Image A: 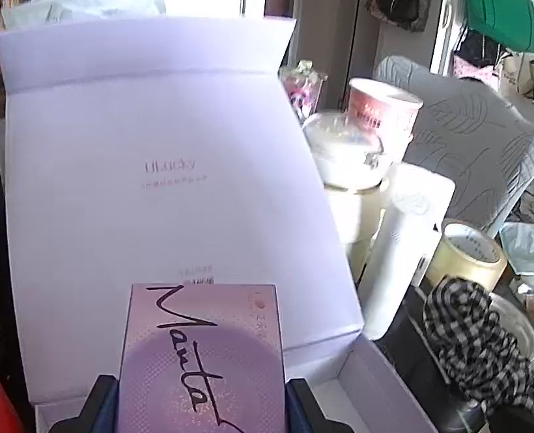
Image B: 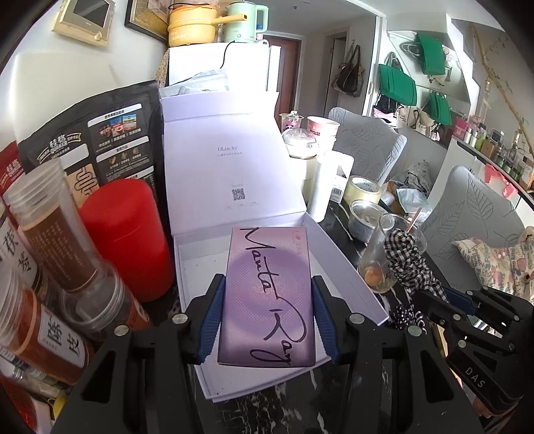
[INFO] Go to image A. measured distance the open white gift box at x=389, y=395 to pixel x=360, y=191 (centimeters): 16
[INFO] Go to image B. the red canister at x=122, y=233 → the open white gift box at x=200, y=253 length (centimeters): 15
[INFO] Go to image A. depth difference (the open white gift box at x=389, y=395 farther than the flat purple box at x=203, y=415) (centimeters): 14
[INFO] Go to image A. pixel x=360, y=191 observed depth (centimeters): 32
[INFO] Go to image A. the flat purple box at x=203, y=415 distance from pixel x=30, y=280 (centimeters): 16
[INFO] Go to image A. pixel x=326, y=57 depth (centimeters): 311
